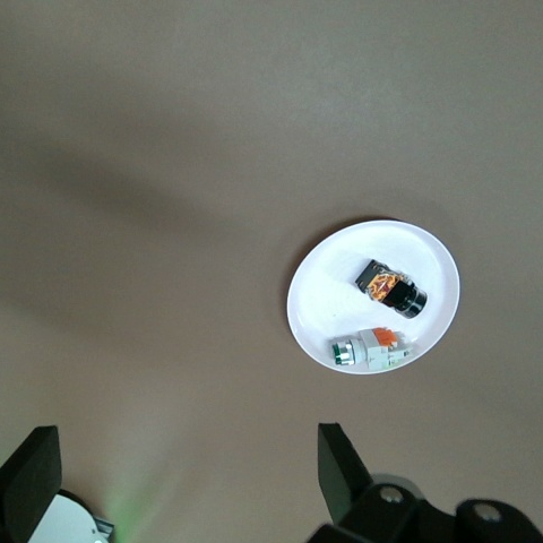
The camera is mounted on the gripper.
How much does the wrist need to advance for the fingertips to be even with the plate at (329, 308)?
0.327m

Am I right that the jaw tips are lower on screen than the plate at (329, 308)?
yes

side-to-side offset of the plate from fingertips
0.140m to the right

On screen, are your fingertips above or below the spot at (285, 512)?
above

